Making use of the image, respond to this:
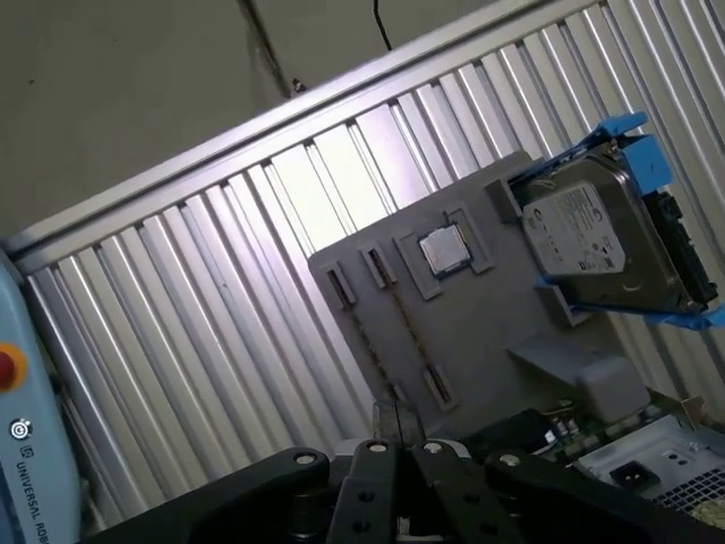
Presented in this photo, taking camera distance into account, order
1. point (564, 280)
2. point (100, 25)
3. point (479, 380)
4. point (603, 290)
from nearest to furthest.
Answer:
point (603, 290) → point (564, 280) → point (479, 380) → point (100, 25)

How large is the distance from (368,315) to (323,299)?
0.04 meters

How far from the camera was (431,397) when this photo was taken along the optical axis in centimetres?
37.2

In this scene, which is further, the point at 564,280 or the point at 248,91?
the point at 248,91

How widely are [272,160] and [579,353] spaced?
0.901ft

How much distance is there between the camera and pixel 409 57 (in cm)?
37.5

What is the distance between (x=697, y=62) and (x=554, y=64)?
0.12 m

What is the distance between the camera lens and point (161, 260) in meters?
0.38

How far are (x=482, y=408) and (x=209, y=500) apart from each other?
321 mm

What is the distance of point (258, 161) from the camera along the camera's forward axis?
1.229ft

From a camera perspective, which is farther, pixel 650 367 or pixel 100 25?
pixel 100 25

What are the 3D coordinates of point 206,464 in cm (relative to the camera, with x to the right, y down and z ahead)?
(-13.2, 15.9, 37.6)

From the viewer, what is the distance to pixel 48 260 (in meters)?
0.37

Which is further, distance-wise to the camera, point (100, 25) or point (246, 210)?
point (100, 25)

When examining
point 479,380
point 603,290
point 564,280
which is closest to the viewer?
point 603,290

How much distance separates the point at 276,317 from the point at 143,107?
998mm

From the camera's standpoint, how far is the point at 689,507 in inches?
11.78

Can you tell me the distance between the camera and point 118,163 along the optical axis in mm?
1121

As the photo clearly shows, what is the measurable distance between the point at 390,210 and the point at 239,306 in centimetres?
15.0

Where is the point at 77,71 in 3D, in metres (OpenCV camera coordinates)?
(-0.721, -0.517, 1.119)

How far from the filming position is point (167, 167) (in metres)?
0.37

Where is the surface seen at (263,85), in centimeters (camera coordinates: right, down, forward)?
(-25.0, -47.9, 111.6)

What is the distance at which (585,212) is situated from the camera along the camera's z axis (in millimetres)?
271
